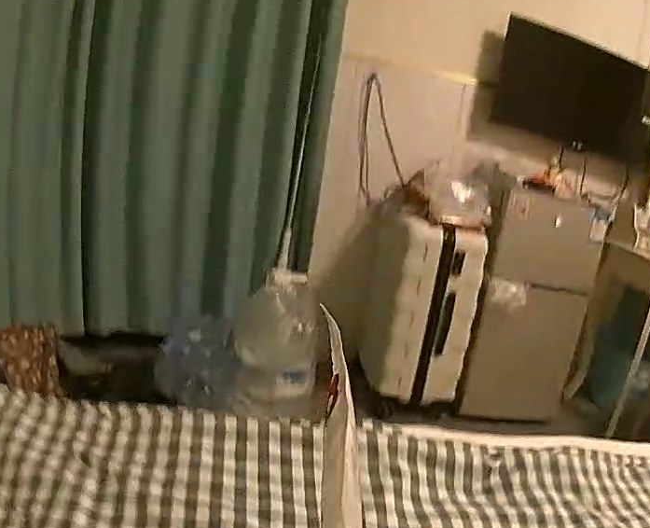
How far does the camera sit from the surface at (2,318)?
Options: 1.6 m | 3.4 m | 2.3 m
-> 1.6 m
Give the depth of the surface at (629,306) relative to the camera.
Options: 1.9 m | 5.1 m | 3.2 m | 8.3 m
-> 1.9 m
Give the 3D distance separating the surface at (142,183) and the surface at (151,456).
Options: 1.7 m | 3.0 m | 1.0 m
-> 1.7 m
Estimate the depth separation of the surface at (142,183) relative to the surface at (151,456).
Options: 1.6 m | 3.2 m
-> 1.6 m
